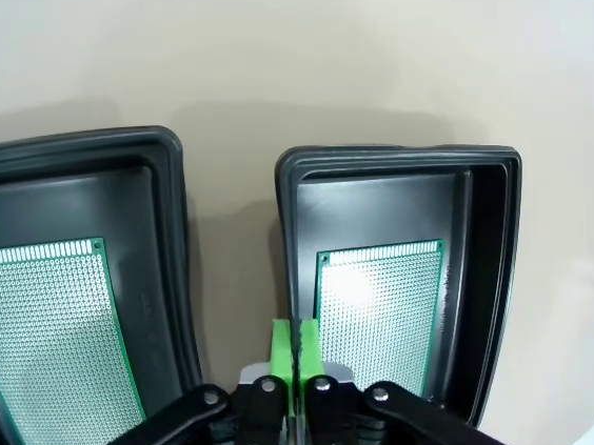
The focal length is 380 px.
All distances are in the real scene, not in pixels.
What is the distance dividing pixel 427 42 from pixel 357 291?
140mm

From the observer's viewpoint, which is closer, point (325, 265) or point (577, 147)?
point (325, 265)

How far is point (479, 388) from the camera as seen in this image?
0.189 metres

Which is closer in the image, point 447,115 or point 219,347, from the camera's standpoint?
point 219,347

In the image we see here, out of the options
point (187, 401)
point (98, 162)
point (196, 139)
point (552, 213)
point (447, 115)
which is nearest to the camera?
point (187, 401)

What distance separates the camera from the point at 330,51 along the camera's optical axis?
16.9cm

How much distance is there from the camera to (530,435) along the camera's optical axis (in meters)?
0.301

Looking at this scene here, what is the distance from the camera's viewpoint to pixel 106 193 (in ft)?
0.473

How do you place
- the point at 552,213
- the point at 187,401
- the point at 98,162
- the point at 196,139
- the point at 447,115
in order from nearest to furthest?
1. the point at 187,401
2. the point at 98,162
3. the point at 196,139
4. the point at 447,115
5. the point at 552,213

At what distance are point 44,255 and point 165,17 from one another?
0.116 metres

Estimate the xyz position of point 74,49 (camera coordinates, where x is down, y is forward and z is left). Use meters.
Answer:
(-0.074, 0.131, 0.095)

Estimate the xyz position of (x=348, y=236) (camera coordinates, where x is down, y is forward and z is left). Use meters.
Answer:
(0.006, 0.163, -0.022)

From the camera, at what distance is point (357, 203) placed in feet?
0.531

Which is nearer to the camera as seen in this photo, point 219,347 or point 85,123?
point 85,123

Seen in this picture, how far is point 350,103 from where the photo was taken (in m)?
0.177

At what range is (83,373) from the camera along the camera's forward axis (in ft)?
0.497

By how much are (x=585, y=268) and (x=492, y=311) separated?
0.632ft

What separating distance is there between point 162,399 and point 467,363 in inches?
6.55

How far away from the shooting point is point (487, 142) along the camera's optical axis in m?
0.211

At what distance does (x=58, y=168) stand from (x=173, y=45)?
0.071 metres

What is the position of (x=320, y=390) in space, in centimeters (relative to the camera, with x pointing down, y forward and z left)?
(4.9, 10.4, -0.7)

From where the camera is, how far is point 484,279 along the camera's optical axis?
18.1cm

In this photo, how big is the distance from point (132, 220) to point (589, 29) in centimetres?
39.8
